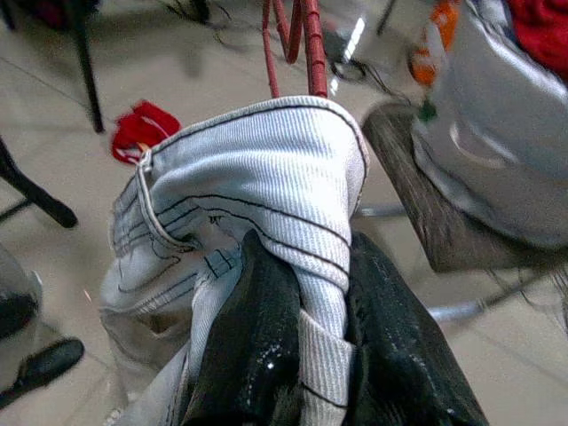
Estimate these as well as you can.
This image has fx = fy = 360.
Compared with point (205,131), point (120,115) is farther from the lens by 109.4 cm.
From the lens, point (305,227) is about 6.8 cm away.
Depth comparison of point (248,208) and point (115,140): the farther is point (115,140).
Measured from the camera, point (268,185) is 7.5 cm away.
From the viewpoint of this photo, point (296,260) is 6.7 cm away.
